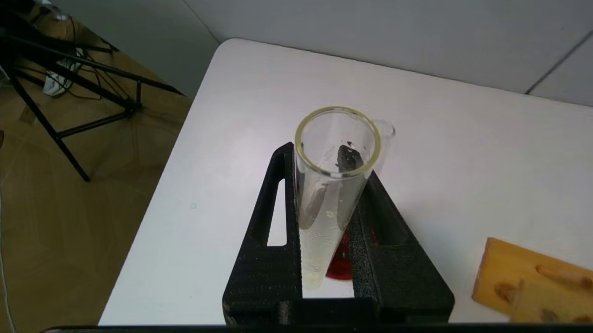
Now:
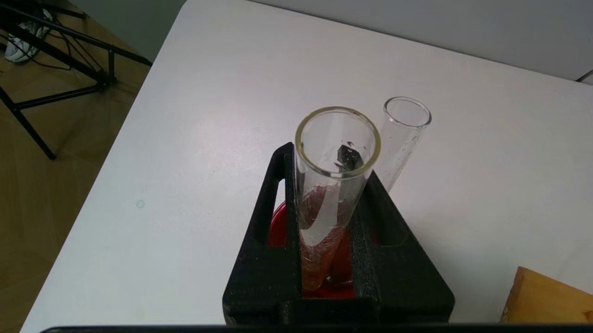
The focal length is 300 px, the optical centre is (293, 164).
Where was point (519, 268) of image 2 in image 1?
[488, 238]
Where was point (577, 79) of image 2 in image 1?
[526, 92]
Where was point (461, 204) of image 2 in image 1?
[442, 192]
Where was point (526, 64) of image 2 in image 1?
[486, 82]
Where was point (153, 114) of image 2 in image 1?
[198, 136]
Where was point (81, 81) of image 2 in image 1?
[111, 108]
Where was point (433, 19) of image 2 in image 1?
[411, 53]
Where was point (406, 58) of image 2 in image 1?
[394, 82]
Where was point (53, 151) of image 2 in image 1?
[87, 174]
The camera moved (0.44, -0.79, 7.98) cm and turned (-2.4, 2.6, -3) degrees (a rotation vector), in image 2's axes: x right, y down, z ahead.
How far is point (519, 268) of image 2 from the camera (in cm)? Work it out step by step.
Same point in image 1: (488, 238)
Lens distortion: small
Without the rotation = (488, 238) rotated by (2.4, -2.6, 3) degrees = (464, 232)
Shift in x = 464 - 519 = -55 px
Pixels from centre = 464 - 293 = 171 px
Depth = (focal length * move right - pixels from centre * move ahead) / shift = (300 * 0.44 - 171 * 7.98) / (-55) = (132 - 1364.58) / (-55) = -1232.58 / (-55) = 22.4 cm
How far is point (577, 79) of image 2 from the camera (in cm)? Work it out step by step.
Same point in image 1: (526, 92)
Lens distortion: small
Without the rotation = (526, 92) rotated by (2.4, -2.6, 3) degrees = (511, 93)
Shift in x = 511 - 577 = -66 px
Pixels from centre = 511 - 293 = 218 px
Depth = (focal length * move right - pixels from centre * move ahead) / shift = (300 * 0.44 - 218 * 7.98) / (-66) = (132 - 1739.64) / (-66) = -1607.64 / (-66) = 24.4 cm
